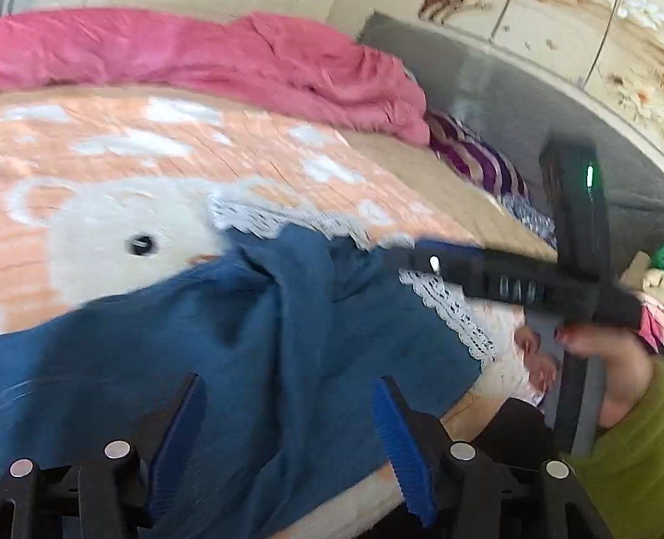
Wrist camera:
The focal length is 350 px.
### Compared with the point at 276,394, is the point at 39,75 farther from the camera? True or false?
true

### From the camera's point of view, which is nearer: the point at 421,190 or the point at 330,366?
the point at 330,366

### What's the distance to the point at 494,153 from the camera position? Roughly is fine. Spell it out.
one hundred twenty-five centimetres

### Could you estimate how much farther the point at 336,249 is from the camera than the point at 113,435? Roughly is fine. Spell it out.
twenty-three centimetres

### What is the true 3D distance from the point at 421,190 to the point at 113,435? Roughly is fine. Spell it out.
seventy-five centimetres

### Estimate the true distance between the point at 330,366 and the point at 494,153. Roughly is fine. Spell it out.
one hundred thirty-two centimetres

